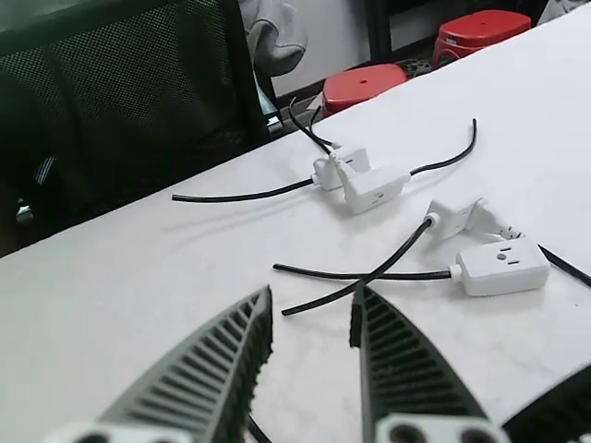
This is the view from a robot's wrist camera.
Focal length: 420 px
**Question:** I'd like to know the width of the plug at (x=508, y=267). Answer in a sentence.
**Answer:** From the image, the width of the plug at (x=508, y=267) is estimated at 3.1 cm.

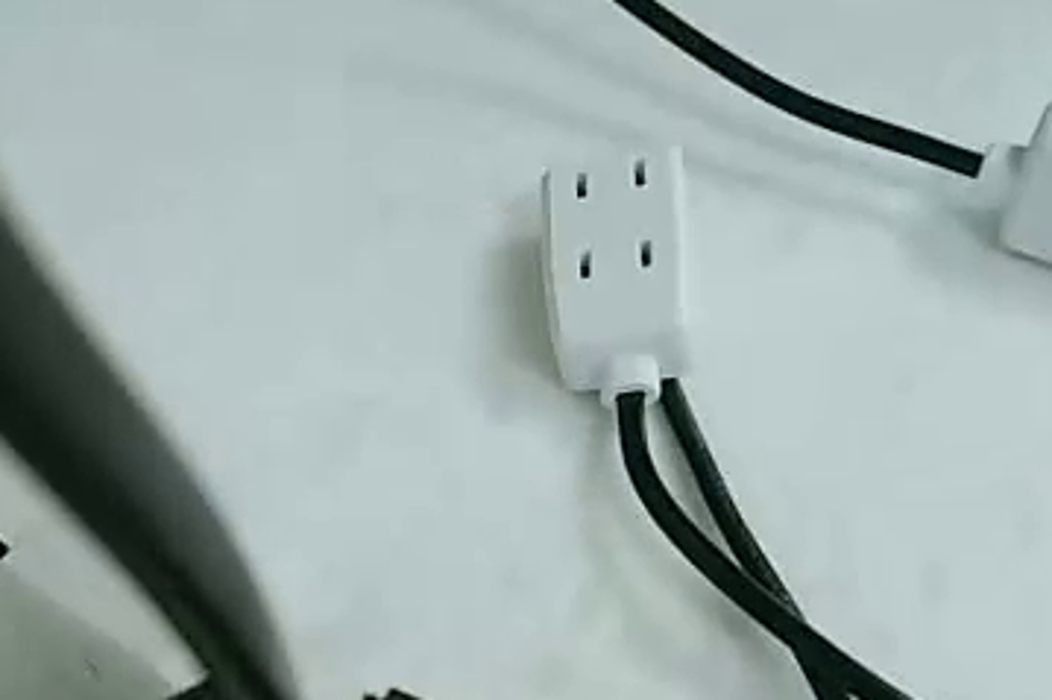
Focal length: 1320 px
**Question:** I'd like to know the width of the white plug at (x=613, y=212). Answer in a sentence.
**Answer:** From the image, the width of the white plug at (x=613, y=212) is estimated at 2.6 cm.

